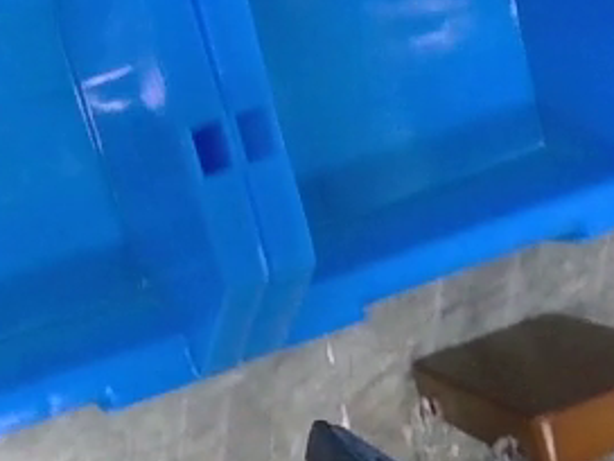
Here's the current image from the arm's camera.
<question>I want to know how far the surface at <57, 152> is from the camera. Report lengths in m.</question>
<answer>About 0.307 metres.</answer>
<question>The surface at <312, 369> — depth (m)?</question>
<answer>About 0.350 metres.</answer>
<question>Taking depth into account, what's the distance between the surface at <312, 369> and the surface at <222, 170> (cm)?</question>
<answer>About 14.9 centimetres.</answer>
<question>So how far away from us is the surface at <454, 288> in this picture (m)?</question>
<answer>About 0.366 metres.</answer>
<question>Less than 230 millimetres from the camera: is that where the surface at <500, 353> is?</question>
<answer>No.</answer>
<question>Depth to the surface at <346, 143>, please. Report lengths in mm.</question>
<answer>About 344 millimetres.</answer>
